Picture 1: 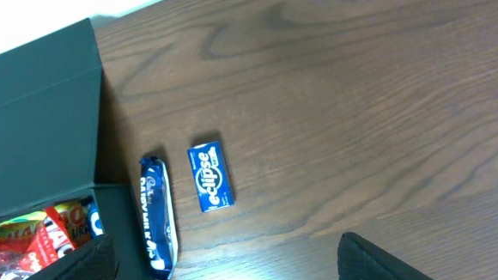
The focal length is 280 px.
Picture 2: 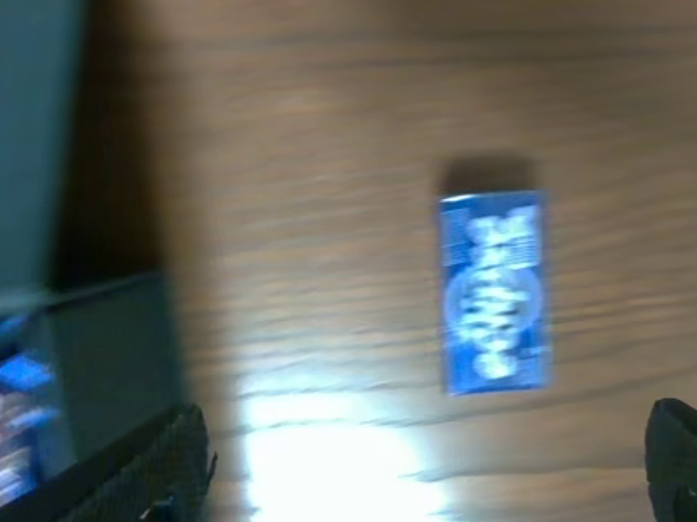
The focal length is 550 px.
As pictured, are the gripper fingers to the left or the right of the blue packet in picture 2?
Left.
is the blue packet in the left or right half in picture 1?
Left.
